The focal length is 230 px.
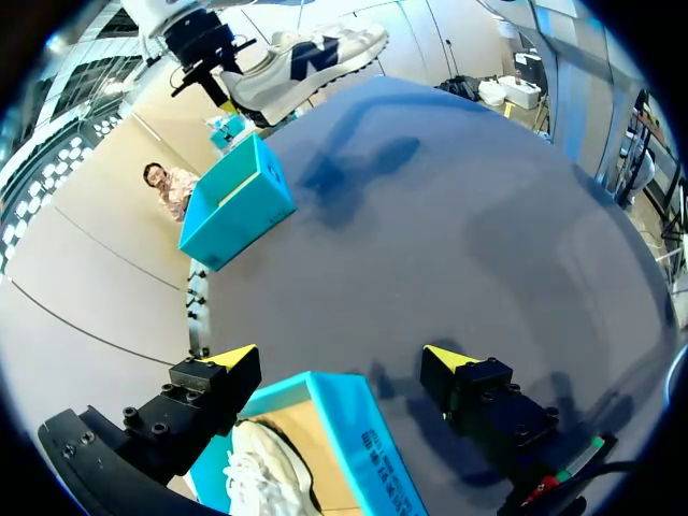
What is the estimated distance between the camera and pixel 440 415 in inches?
9.15

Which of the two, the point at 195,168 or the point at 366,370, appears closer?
the point at 366,370

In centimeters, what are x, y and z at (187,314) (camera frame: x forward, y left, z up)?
(176.3, 146.1, -48.1)

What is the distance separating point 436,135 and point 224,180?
0.74 meters

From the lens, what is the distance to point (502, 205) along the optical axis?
0.32 meters

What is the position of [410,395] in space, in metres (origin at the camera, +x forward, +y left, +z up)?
(0.265, -0.094, -0.180)

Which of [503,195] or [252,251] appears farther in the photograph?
[252,251]

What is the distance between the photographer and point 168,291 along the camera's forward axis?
1.65 meters

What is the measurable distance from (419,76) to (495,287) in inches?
98.44

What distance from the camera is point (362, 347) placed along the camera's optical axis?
326 millimetres

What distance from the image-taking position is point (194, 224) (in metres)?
0.58

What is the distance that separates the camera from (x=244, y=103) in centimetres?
24.7

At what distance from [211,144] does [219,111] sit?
44.2 centimetres

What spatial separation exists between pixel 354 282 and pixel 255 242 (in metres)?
0.32

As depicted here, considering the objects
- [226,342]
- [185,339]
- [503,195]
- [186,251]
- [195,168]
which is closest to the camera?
[503,195]

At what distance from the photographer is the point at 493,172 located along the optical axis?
0.36 meters

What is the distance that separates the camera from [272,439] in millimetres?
262
